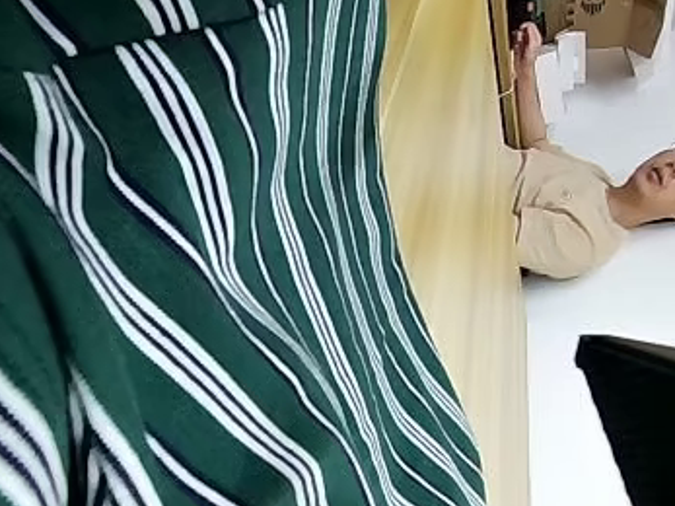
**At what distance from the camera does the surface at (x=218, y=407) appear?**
0.136 m

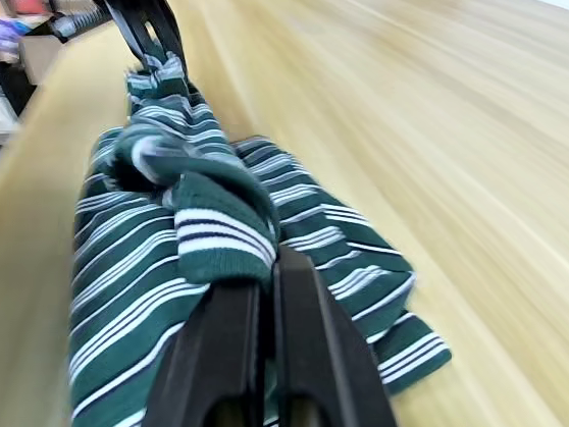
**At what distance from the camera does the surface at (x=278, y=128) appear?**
0.312 m

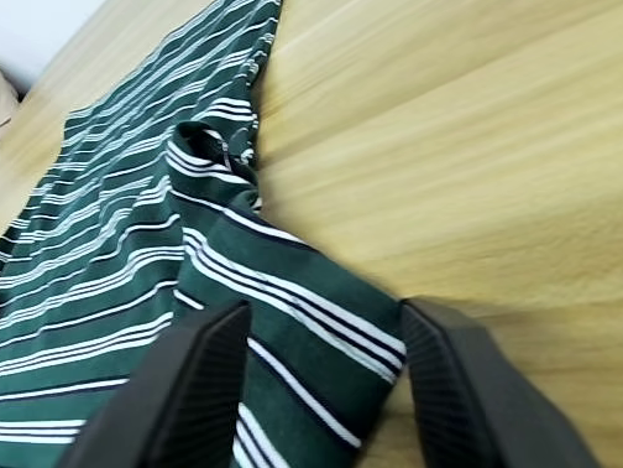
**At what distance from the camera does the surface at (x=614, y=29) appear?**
0.104 m

